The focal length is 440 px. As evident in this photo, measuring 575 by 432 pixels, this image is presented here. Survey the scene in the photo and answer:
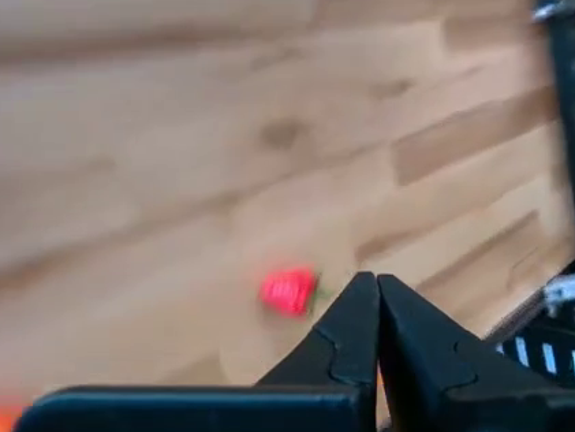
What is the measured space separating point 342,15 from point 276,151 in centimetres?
12.2

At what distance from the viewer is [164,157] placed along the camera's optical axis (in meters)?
0.265

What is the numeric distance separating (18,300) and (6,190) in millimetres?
53

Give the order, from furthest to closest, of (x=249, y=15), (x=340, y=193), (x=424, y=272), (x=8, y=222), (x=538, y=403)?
1. (x=424, y=272)
2. (x=340, y=193)
3. (x=249, y=15)
4. (x=8, y=222)
5. (x=538, y=403)

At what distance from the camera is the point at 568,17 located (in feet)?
1.586

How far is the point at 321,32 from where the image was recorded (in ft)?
1.064

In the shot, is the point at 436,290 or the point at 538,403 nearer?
the point at 538,403

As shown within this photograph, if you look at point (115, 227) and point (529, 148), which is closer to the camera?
point (115, 227)

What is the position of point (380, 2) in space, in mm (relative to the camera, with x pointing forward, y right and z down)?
(355, 76, -175)

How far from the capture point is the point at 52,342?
23.6 centimetres

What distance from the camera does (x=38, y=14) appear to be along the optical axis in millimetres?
232

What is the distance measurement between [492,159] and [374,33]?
0.190 meters

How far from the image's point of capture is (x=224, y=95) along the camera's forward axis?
0.285 m

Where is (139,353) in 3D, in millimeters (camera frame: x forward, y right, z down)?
(258, -83, 78)

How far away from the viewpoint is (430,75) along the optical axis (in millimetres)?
389

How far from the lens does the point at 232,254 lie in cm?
28.8

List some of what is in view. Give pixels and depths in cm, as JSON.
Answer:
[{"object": "strawberry", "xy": [288, 293], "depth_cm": 28.6}]

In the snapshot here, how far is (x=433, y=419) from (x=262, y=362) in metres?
0.254
